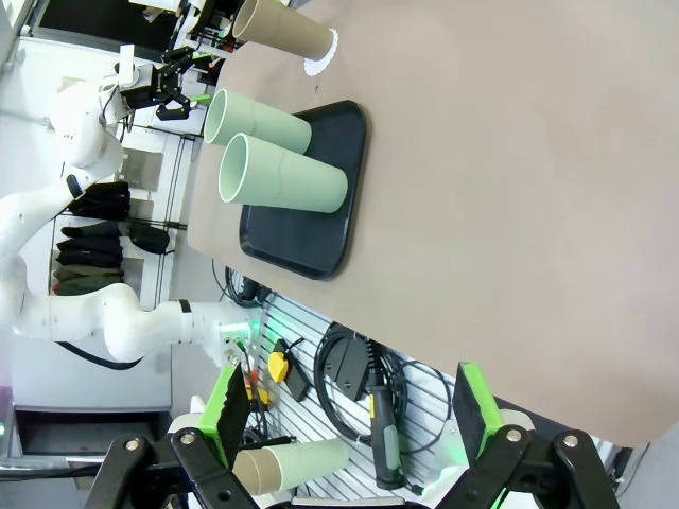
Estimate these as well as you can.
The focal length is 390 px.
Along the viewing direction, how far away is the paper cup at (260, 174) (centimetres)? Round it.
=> Approx. 43 cm
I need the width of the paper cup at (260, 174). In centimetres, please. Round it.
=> Approx. 7 cm
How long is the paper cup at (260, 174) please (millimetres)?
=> Approx. 171 mm
